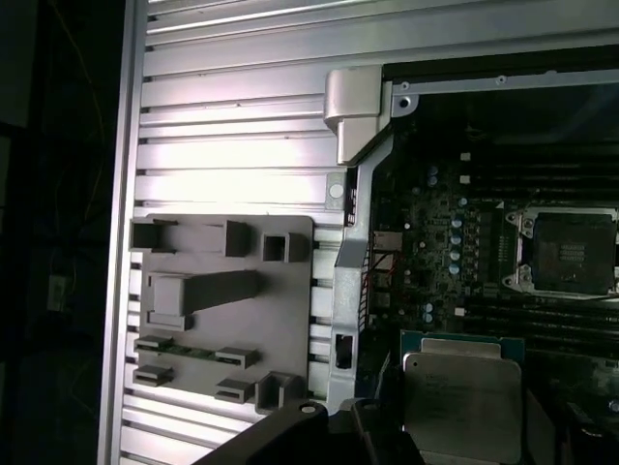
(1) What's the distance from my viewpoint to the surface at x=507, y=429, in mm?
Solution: The range from the camera to the surface at x=507, y=429 is 142 millimeters.
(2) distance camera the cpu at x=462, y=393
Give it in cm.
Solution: From the viewpoint of this photo, the cpu at x=462, y=393 is 14.9 centimeters away.
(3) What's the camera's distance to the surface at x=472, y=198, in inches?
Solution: The distance from the camera to the surface at x=472, y=198 is 12.2 inches.
